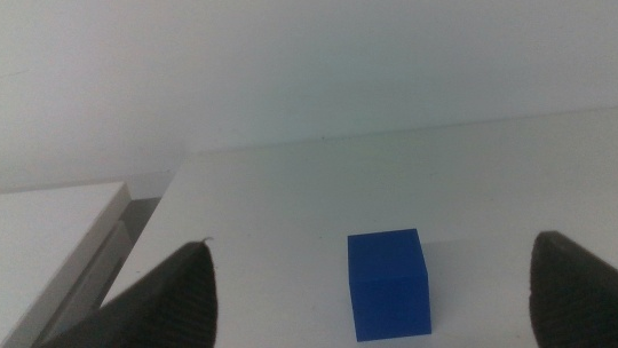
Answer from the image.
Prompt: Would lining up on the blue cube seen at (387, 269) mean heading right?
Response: Yes

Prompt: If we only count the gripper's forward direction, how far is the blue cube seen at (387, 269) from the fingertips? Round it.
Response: 7 in

